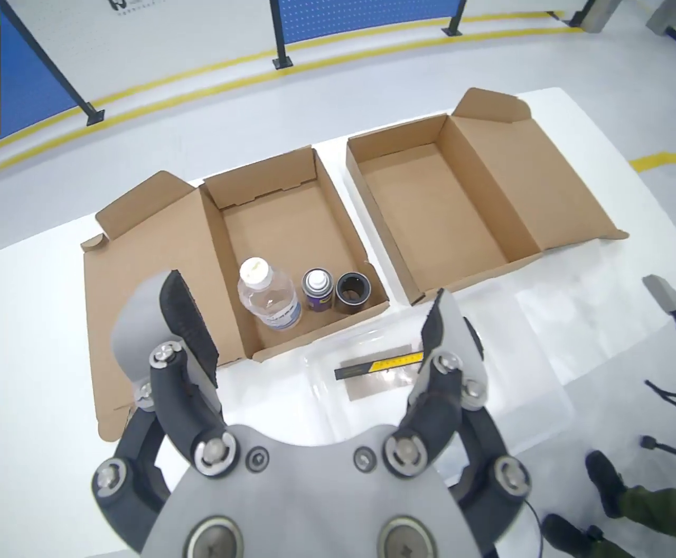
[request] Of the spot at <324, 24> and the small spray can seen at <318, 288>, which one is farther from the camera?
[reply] spot at <324, 24>
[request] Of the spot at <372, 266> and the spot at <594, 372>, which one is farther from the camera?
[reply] spot at <594, 372>
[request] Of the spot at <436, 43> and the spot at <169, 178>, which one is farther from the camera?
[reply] spot at <436, 43>
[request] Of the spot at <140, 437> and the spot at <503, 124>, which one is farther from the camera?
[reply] spot at <503, 124>
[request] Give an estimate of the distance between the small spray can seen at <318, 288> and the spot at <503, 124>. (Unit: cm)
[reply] 56.7
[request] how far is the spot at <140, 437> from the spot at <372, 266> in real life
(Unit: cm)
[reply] 34.6
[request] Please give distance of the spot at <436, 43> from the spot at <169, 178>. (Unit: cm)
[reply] 258.3
